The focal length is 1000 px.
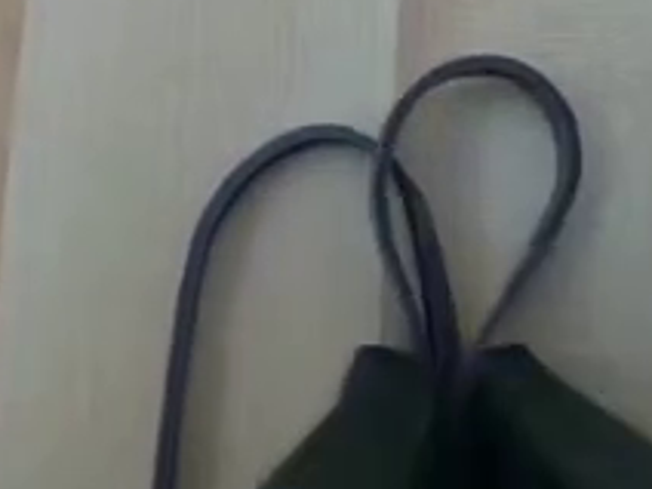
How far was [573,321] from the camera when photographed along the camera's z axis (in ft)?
0.300

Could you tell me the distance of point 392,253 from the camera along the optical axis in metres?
0.093

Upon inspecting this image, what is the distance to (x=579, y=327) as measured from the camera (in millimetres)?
91

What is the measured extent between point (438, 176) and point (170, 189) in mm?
25

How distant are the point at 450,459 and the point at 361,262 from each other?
20 millimetres

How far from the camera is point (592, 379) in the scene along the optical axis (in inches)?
3.59

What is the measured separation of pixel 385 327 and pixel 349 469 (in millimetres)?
19

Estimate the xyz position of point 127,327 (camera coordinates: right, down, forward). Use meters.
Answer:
(-0.019, 0.008, 0.095)

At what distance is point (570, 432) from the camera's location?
8.3 centimetres

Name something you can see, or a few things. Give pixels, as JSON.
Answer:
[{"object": "dark rubber band", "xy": [484, 118]}]

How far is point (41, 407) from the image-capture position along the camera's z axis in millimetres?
96

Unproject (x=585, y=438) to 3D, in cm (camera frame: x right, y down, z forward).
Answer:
(2.1, 1.6, 8.2)

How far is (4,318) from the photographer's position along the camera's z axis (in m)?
0.096

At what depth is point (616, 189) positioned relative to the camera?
0.301 ft
